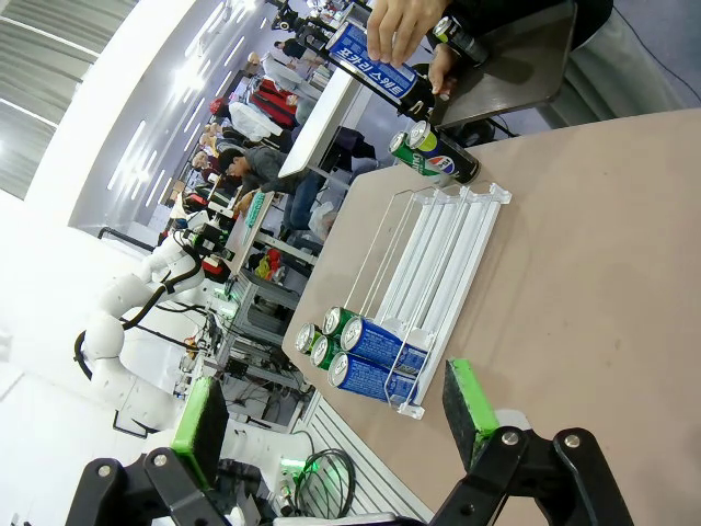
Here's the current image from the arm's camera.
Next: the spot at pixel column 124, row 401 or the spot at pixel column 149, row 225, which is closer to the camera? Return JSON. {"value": "spot at pixel column 124, row 401"}
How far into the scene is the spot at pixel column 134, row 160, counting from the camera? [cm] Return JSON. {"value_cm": 382.4}
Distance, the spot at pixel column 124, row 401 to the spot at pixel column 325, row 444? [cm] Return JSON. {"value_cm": 53.8}
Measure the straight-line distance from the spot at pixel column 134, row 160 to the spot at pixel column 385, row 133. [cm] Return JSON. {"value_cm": 270.6}
